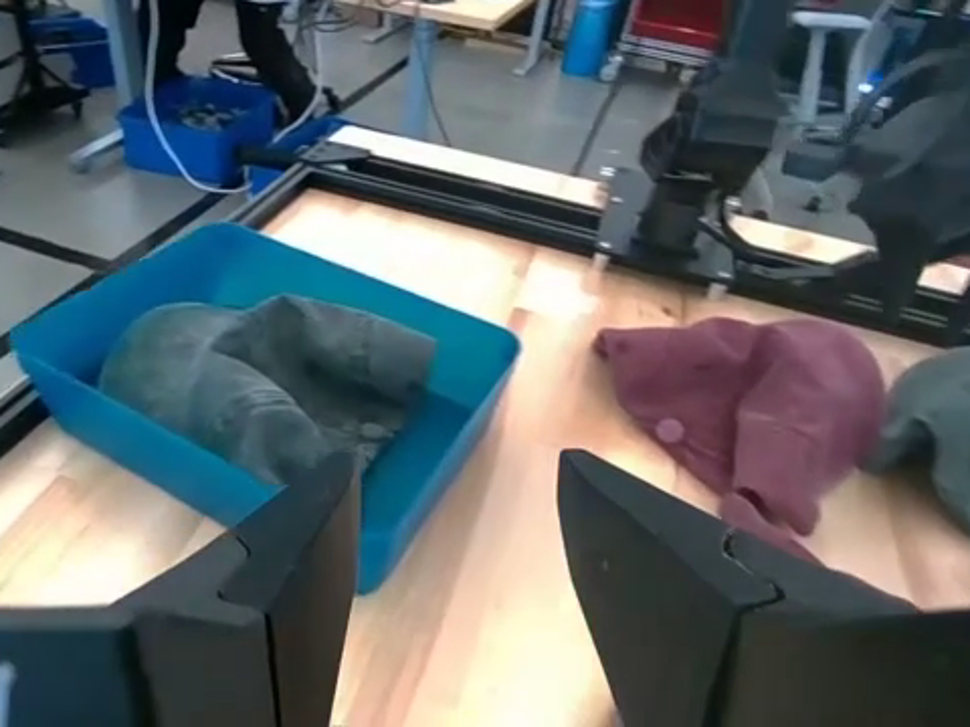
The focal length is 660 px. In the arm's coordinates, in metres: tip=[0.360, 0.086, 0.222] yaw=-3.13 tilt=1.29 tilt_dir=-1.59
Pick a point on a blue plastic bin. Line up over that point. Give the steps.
Blue plastic bin: at (225, 265)
Spot straight below the gripper: below the image
Offset right in the image ≈ -0.134 m
Offset up in the image ≈ 0.387 m
Image right, in the arm's axes = (cos(yaw), sin(yaw)) = (cos(-3.13), sin(-3.13)) = (-1.000, -0.012)
Image up, in the arm's axes = (-sin(yaw), cos(yaw)) = (0.012, -1.000)
Move = offset right × image right + offset up × image up = -0.134 × (-1.000, -0.012) + 0.387 × (0.012, -1.000) = (0.139, -0.385) m
Goal = tip + move = (0.360, 0.086) + (0.139, -0.385) = (0.499, -0.299) m
Length of the move = √(0.139² + (-0.385)²) = 0.409 m
Already lined up (within 0.02 m)? 0.409 ≥ 0.02, so no
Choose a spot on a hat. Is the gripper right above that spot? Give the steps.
Hat: at (754, 396)
Spot straight below the gripper: below the image
Offset right in the image ≈ 0.248 m
Offset up in the image ≈ 0.271 m
Image right, in the arm's axes = (cos(yaw), sin(yaw)) = (cos(-3.13), sin(-3.13)) = (-1.000, -0.012)
Image up, in the arm's axes = (-sin(yaw), cos(yaw)) = (0.012, -1.000)
Move = offset right × image right + offset up × image up = 0.248 × (-1.000, -0.012) + 0.271 × (0.012, -1.000) = (-0.245, -0.274) m
Goal = tip + move = (0.360, 0.086) + (-0.245, -0.274) = (0.115, -0.188) m
Length of the move = √((-0.245)² + (-0.274)²) = 0.368 m
Lined up (within 0.02 m)? 0.368 ≥ 0.02, so no
